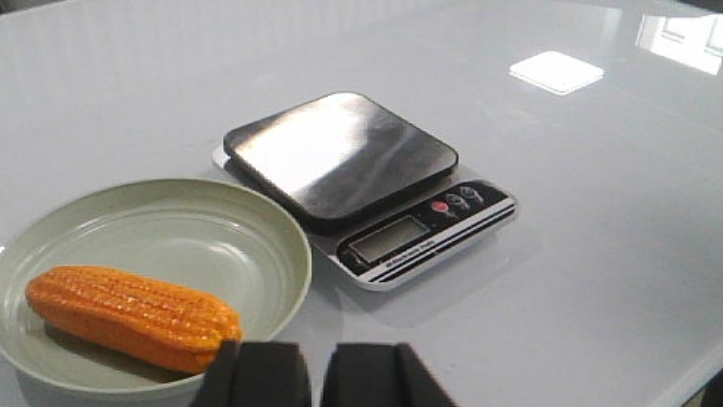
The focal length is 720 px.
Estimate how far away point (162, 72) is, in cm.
72.7
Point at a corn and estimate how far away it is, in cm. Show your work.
Pixel: (132, 316)
Endpoints: (121, 353), (144, 277)
Size in the image = √((144 − 121)² + (353 − 277)²) = 79 px
True size ≈ 4.4 cm
Distance = focal length × true size ÷ size in the image = 720 × 4.4 ÷ 79 = 40.1 cm
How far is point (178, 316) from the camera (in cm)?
39.1
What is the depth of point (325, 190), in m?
0.496
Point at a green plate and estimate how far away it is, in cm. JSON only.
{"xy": [263, 250], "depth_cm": 48.6}
